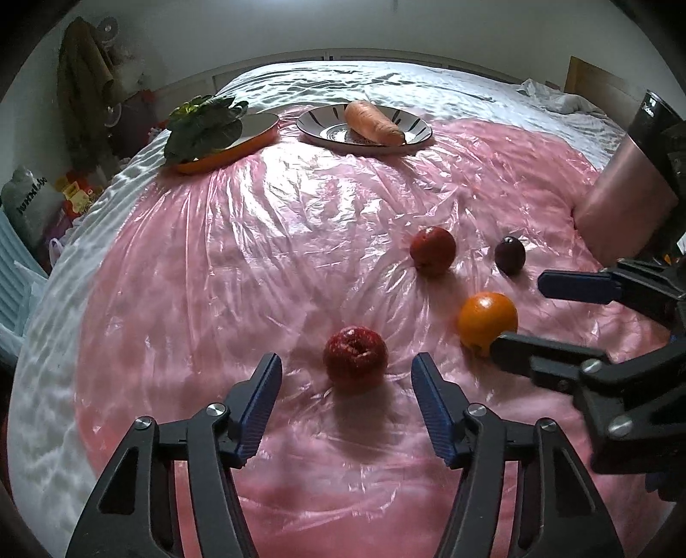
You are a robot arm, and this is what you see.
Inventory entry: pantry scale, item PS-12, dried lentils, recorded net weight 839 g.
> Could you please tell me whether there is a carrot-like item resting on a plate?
Yes, an orange, carrot-like item is resting on a plate.
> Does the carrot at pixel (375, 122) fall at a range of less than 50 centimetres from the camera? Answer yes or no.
yes
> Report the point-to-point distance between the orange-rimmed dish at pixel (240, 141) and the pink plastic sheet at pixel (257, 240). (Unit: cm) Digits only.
20.7
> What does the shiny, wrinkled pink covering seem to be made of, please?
It seems to be made of thin plastic.
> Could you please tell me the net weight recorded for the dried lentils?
The recorded net weight of the dried lentils is 839 g.
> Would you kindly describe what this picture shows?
Black gripper fingers reach over a bed covered with a shiny sheet, where several small round fruit-like items and two dishes holding vegetable-like items are laid out.
